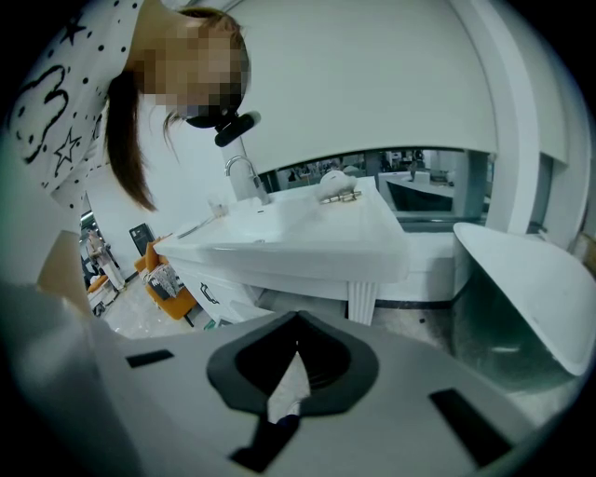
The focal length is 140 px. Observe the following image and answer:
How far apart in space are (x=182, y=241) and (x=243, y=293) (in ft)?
1.458

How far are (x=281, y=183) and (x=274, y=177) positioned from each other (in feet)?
0.395

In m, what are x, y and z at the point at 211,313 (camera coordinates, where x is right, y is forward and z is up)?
(-0.564, 0.747, -0.474)

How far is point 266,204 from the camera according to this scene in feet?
2.206

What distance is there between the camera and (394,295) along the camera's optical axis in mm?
772

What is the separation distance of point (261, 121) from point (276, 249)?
88.8 centimetres

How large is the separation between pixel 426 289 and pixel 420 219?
471mm

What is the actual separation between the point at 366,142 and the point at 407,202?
2.821 feet

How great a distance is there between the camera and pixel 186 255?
1.145ft

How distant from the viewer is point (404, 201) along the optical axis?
3.661 feet

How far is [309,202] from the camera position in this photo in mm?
550

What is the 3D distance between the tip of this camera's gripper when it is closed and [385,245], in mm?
130

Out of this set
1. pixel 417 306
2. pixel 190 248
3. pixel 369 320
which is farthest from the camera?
pixel 417 306

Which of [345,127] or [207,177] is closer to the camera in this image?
[345,127]

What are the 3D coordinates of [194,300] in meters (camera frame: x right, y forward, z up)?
(-0.899, 0.966, -0.519)

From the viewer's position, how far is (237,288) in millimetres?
399

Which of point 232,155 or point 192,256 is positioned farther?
point 232,155

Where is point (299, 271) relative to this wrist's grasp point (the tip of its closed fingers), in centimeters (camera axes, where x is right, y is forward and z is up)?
(0.6, 10.1, 0.4)

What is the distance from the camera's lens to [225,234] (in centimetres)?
60.6

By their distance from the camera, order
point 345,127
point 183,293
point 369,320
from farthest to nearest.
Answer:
point 183,293 > point 345,127 > point 369,320

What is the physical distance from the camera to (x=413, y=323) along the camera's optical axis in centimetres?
69.4

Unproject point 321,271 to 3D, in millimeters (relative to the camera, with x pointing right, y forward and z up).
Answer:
(30, 191, -45)

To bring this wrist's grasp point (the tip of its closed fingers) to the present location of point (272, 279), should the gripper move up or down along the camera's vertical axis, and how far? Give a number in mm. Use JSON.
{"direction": "down", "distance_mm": 37}

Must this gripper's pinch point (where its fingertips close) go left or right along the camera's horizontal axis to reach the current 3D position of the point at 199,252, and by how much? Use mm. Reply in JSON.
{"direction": "left", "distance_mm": 245}

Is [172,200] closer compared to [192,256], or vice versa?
[192,256]

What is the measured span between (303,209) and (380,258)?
16.69 inches

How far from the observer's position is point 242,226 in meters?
0.684
